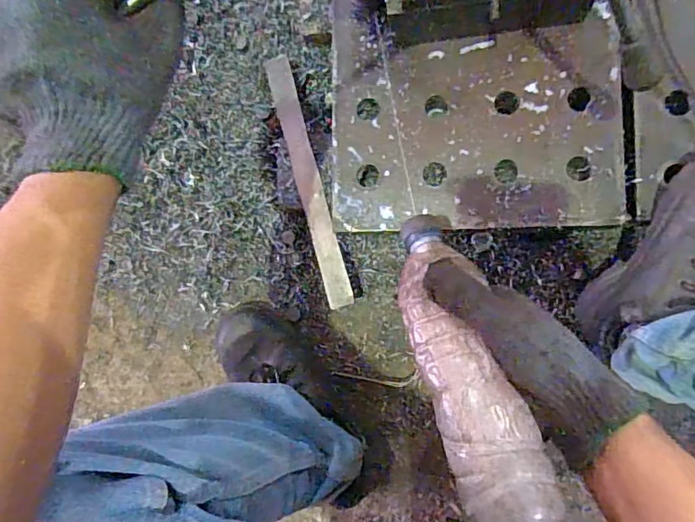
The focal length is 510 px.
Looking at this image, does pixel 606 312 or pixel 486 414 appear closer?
pixel 486 414

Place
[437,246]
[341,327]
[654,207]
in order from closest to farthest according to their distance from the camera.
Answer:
[437,246], [654,207], [341,327]

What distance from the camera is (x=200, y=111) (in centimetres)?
66.4

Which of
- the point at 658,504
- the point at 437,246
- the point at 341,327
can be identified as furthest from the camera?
the point at 341,327

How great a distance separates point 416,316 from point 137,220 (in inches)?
18.96

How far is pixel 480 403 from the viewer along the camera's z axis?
0.320m

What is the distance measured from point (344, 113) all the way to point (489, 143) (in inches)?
6.43

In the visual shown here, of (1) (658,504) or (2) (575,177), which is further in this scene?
(2) (575,177)

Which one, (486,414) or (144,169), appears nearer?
(486,414)

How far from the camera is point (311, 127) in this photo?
26.13 inches

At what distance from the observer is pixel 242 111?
673 mm

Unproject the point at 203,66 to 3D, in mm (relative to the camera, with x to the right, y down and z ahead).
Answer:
(-187, -251, 664)

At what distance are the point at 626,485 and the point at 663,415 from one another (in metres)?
0.389

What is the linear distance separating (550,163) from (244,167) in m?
0.377

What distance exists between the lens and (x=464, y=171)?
1.820 ft

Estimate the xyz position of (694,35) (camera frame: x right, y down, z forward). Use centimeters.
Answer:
(34.9, -22.7, 51.8)

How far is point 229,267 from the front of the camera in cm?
69.0

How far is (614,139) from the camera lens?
0.528 meters

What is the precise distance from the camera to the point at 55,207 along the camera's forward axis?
25.0 cm

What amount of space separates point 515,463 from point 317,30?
1.791 ft

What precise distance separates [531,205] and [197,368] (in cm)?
47.2

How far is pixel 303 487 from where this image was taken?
474 millimetres

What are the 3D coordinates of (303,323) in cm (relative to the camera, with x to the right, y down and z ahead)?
(-5.7, 8.1, 66.8)
